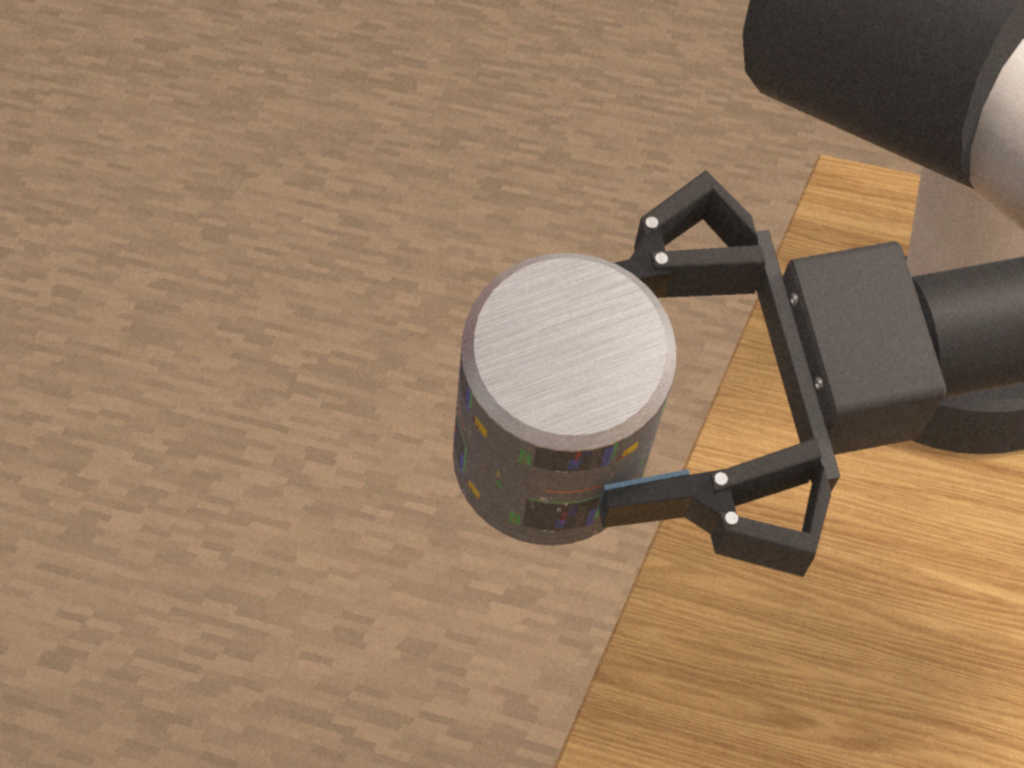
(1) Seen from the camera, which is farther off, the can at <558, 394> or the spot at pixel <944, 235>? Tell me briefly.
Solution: The spot at pixel <944, 235> is deeper.
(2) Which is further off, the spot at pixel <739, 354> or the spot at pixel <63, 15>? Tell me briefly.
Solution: The spot at pixel <63, 15>, I'd say.
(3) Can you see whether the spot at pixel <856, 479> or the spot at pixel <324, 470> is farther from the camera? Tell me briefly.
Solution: The farther one is the spot at pixel <324, 470>.
